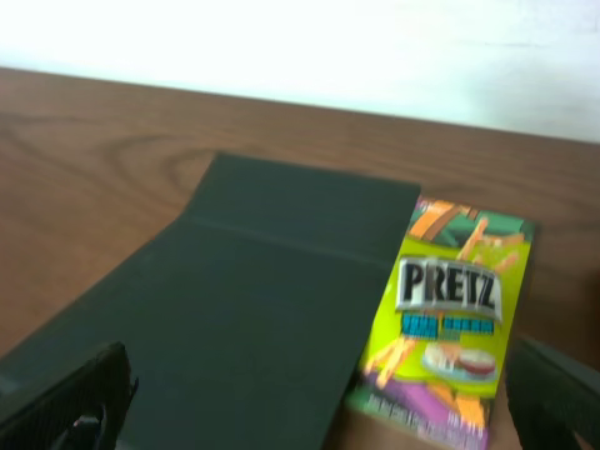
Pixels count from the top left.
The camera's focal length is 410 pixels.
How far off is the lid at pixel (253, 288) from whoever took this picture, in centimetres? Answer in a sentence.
Seen from the camera, the lid at pixel (253, 288) lies at a depth of 28.9 cm.
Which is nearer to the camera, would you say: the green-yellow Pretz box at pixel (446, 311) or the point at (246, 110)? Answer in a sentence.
The nearer to the camera, of the green-yellow Pretz box at pixel (446, 311) and the point at (246, 110), is the green-yellow Pretz box at pixel (446, 311).
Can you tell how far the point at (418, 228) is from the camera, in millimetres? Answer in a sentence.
Along the camera's viewing axis, the point at (418, 228) is 280 mm out.
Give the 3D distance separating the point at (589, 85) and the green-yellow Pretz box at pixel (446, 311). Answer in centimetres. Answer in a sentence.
The vector from the point at (589, 85) to the green-yellow Pretz box at pixel (446, 311) has a length of 21.9 cm.
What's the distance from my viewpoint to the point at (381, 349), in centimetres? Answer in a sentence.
The point at (381, 349) appears at a camera distance of 24.5 cm.
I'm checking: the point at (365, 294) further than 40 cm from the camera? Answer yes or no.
no
